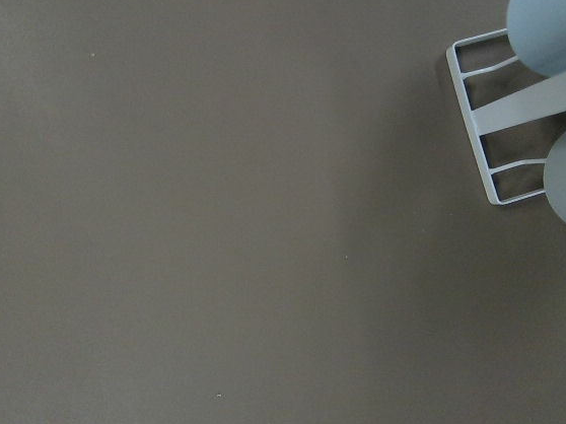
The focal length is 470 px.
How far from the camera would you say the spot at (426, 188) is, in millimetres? Approx. 379 mm.
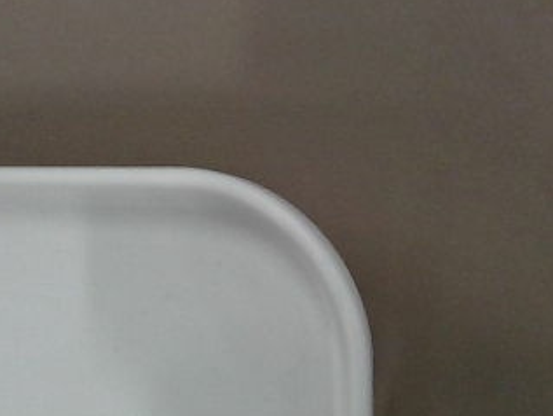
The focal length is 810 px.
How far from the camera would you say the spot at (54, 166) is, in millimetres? Approx. 189 mm.
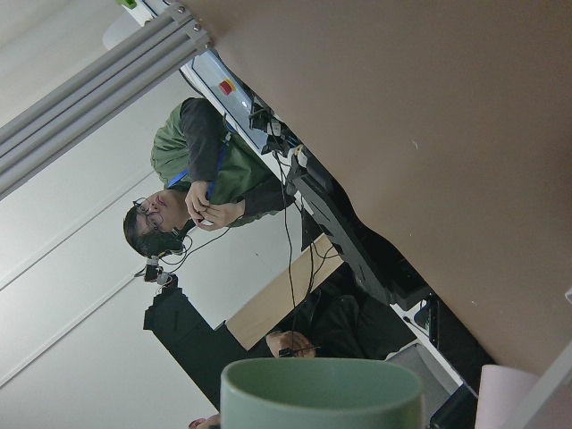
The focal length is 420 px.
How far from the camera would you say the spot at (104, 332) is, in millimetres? Approx. 2396 mm.
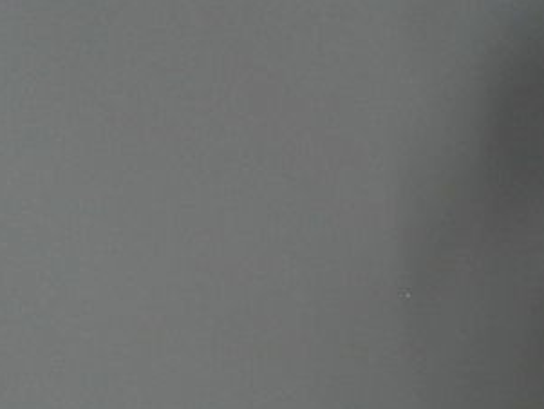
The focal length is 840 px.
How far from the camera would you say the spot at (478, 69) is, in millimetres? Approx. 391 mm.
